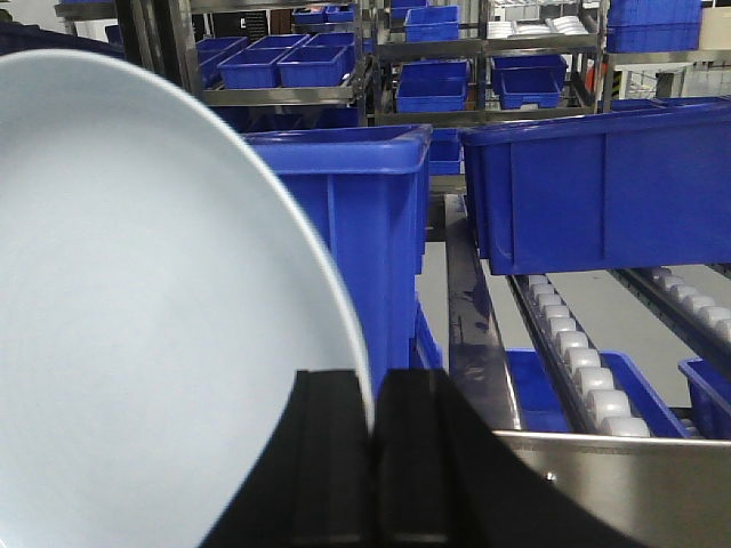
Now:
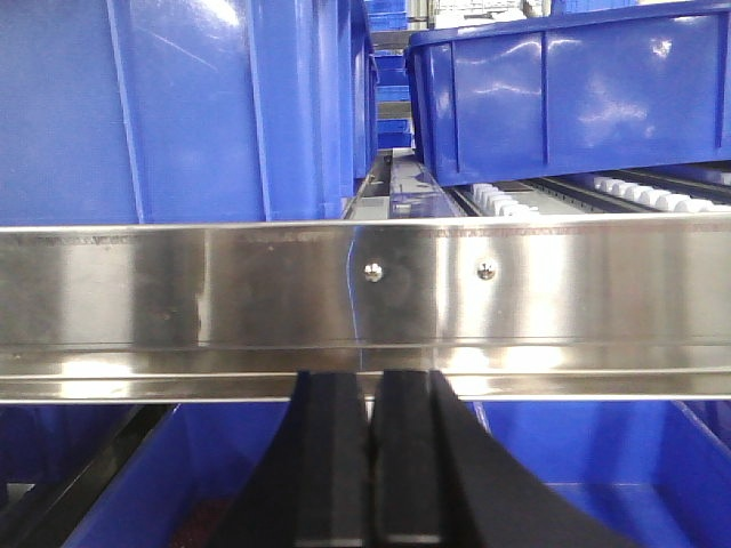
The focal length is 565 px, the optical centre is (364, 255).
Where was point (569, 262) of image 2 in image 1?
[630, 479]
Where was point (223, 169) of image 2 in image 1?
hidden
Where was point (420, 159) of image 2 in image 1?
[475, 240]
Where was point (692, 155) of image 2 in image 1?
out of view
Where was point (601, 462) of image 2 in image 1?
hidden
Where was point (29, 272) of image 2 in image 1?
hidden
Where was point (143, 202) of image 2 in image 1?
hidden
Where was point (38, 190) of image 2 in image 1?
hidden
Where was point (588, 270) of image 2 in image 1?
[649, 487]
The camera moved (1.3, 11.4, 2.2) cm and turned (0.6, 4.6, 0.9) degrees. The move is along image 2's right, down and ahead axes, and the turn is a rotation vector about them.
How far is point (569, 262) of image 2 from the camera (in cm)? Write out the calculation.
In image 1: (630, 479)
Lens distortion: small
Without the rotation = (630, 479) rotated by (-0.6, -4.6, -0.9) degrees = (581, 474)
Shift in y = 474 - 262 = 212 px
Pixels from centre = 474 - 255 = 219 px
Depth = (focal length * move down - pixels from centre * move ahead) / shift = (565 * 11.4 - 219 * 2.2) / 212 = (6441 - 481.8) / 212 = 5959.2 / 212 = 28.1 cm
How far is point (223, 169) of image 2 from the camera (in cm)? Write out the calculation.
In image 1: hidden, so can't triangulate
Depth ≈ 28.7 cm
